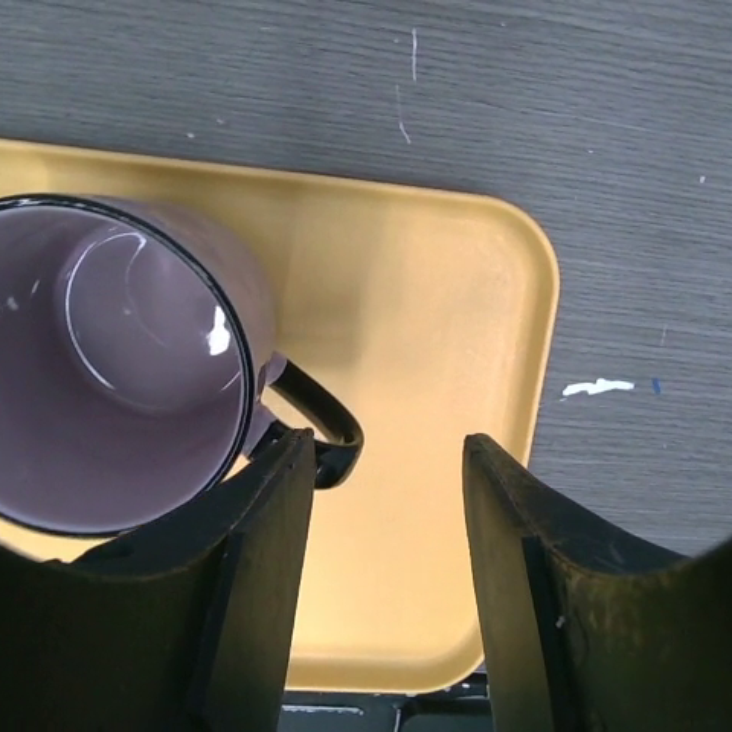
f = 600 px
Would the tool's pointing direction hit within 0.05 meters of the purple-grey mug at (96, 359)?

Nope

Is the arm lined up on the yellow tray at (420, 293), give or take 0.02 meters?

Nope

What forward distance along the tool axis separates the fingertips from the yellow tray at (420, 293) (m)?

Approximately 0.093 meters

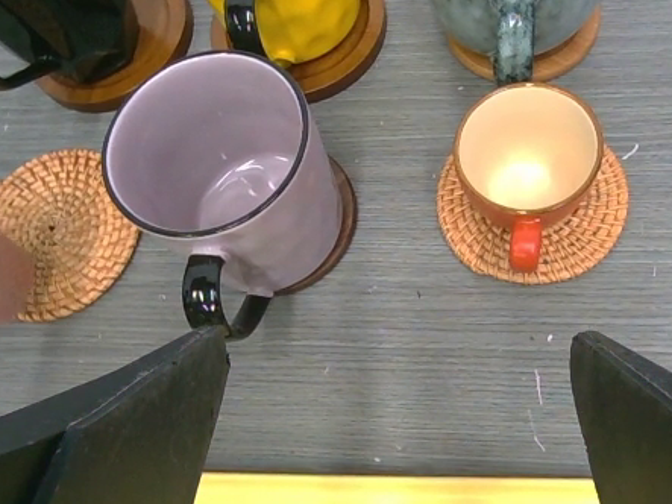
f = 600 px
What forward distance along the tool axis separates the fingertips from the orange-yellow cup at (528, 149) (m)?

Approximately 0.128 meters

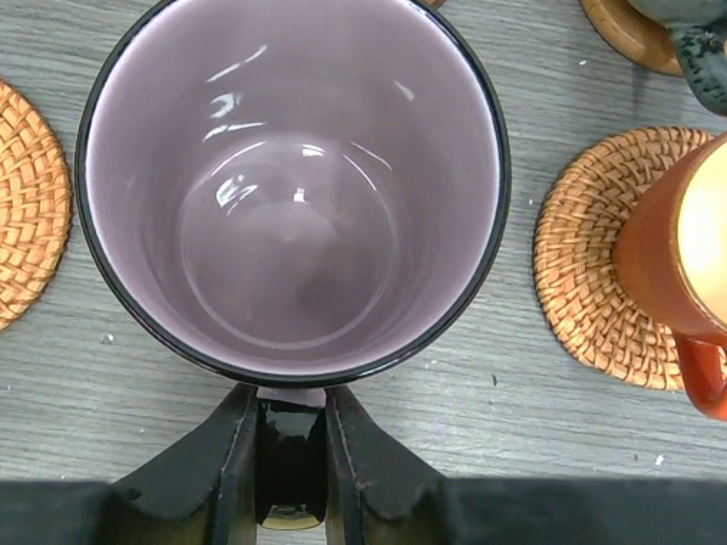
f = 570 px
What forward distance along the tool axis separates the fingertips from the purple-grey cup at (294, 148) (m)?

Approximately 0.054 meters

